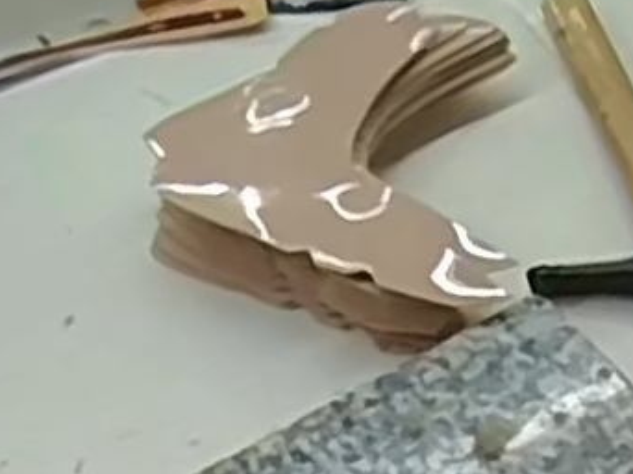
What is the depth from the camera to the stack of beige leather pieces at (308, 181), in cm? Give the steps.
Opposite edges: (151, 254), (509, 256)
True size parallel to the image plane ≈ 18.0 cm
Apparent size = √((509 − 151)² + (256 − 254)²) = 358 px
Focal length ≈ 1260 px
Depth = focal length × true size ÷ apparent size = 1260 × 18.0 ÷ 358 = 63.4 cm
